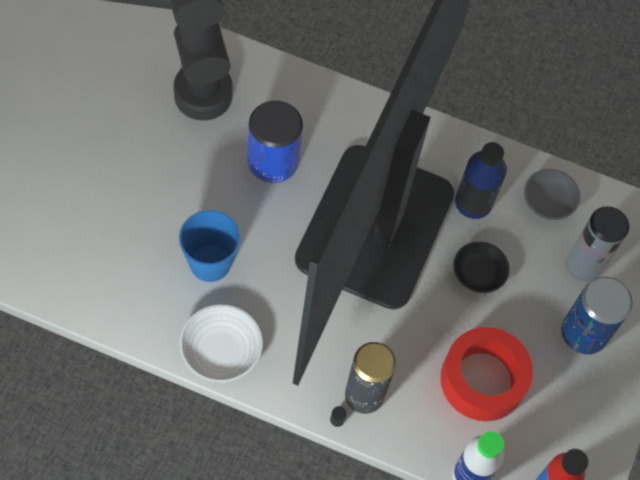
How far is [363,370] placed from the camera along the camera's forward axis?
5.174ft

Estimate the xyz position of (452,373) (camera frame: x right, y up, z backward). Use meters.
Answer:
(0.172, -0.174, -1.675)

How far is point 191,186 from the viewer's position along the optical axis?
1820 mm

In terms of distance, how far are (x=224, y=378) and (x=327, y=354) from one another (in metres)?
0.144

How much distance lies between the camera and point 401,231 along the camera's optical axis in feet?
5.909

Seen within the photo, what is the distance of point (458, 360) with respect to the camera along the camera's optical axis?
1.683 metres

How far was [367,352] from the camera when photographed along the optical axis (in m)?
1.588

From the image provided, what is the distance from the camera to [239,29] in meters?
2.895

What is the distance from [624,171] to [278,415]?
4.535 feet

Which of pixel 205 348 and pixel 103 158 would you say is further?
pixel 103 158

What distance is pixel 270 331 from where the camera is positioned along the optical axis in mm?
1734

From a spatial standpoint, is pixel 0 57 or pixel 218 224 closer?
pixel 218 224

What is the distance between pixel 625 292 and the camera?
1660mm

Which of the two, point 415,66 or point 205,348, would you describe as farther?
point 205,348

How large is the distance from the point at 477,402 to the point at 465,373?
0.074 metres

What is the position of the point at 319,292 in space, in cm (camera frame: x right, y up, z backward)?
(-0.1, -5.7, -139.5)

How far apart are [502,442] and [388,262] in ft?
1.129

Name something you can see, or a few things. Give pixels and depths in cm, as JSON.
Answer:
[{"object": "can", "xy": [596, 315], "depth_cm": 164.3}]
